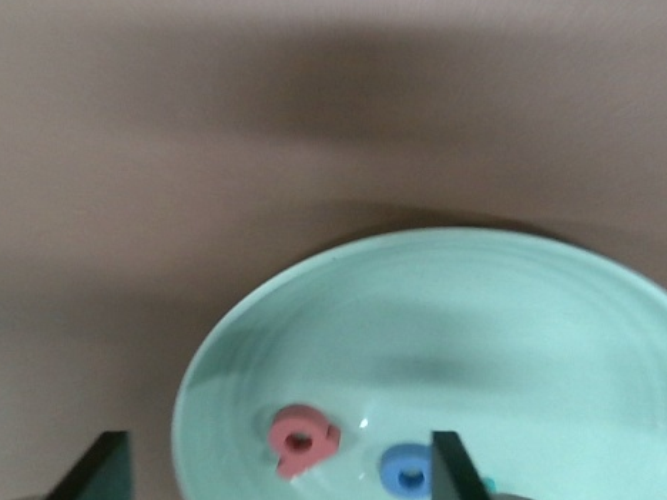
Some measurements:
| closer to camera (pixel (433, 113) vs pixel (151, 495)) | pixel (433, 113) |
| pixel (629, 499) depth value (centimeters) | 22 |
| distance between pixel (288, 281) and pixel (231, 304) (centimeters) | 4 |
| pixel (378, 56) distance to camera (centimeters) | 17 |
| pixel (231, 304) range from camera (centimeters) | 21 |
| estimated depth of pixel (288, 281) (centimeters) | 17 |
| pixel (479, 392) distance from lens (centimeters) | 21 |
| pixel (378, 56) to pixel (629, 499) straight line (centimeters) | 19 |
